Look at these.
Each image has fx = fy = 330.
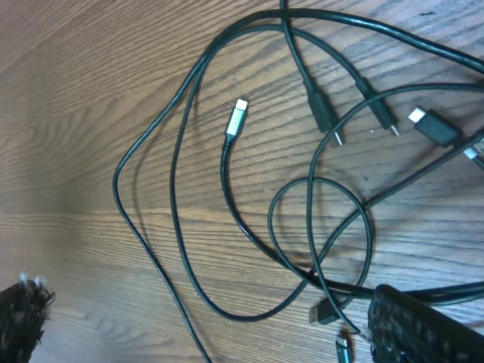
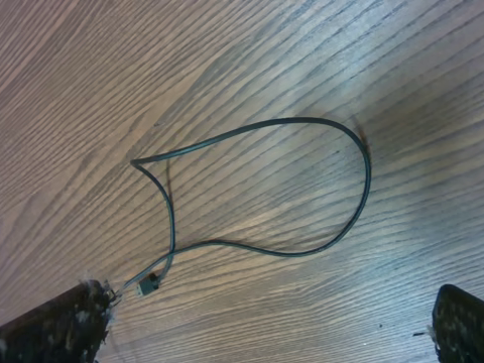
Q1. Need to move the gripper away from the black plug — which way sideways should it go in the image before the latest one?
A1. Left.

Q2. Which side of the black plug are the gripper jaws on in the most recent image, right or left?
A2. Right.

